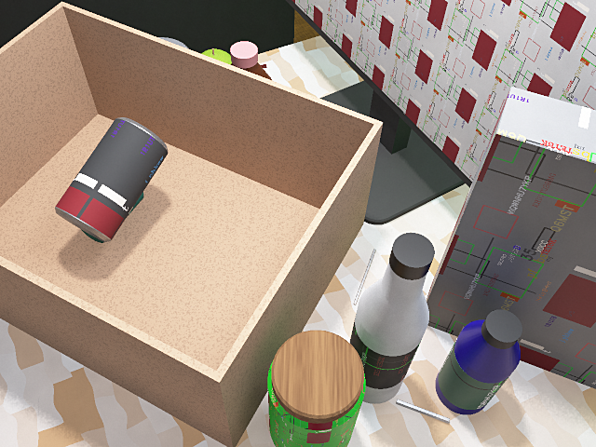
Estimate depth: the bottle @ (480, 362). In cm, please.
About 51.4 centimetres.
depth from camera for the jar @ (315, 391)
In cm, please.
The camera is 46.7 centimetres from the jar @ (315, 391).
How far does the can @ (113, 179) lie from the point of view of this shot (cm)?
I'd estimate 61.6 centimetres.
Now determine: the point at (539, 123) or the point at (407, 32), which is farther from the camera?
The point at (407, 32), I'd say.
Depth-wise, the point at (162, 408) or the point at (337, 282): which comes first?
Closer: the point at (162, 408)
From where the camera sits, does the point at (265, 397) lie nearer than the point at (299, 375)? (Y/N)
N
